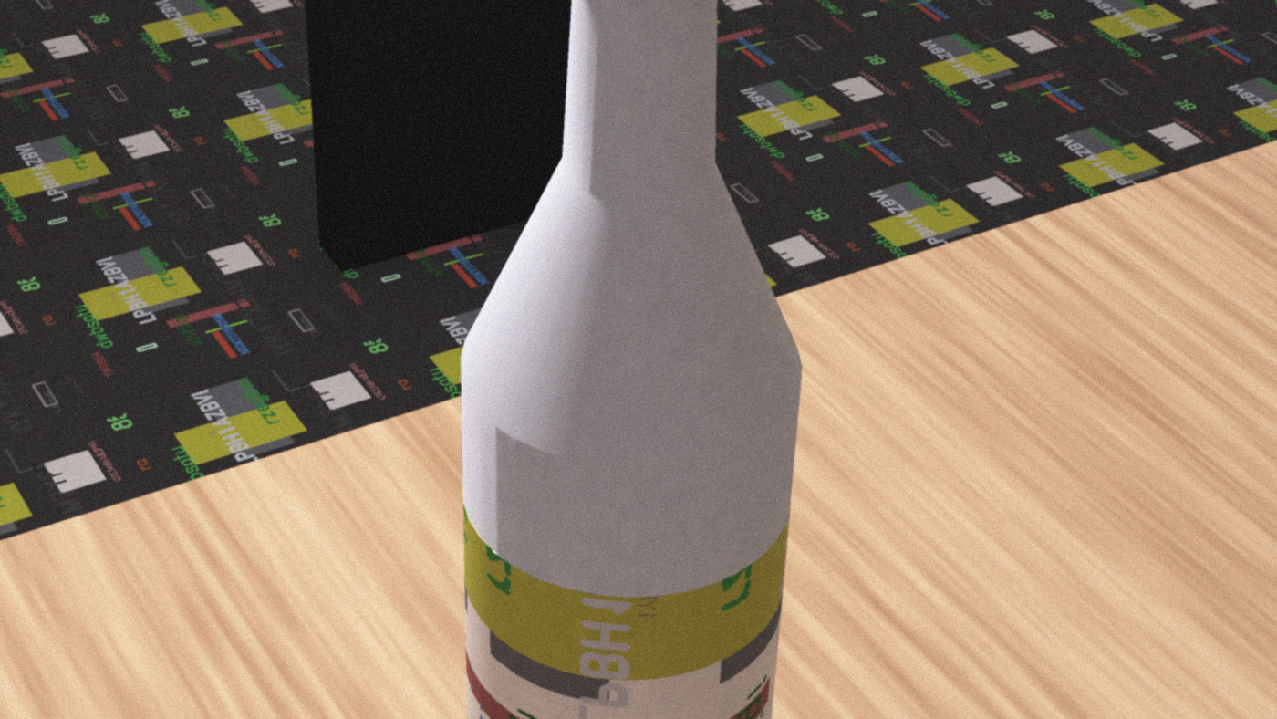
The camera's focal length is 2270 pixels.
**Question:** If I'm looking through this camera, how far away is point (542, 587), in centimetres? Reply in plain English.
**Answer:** Point (542, 587) sits about 50.0 cm away.

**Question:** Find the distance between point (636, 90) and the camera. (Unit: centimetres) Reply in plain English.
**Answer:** Looks like 44.9 cm.

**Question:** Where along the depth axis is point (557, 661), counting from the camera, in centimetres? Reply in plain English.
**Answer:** It's roughly 51.1 cm from the lens.

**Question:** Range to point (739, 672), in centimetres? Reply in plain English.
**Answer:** Looks like 52.4 cm.

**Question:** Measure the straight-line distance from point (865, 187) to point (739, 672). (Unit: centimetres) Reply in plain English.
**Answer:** It comes to 170.8 cm.

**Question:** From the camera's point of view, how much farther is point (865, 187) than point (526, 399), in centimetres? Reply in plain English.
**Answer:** 172.4 cm behind.

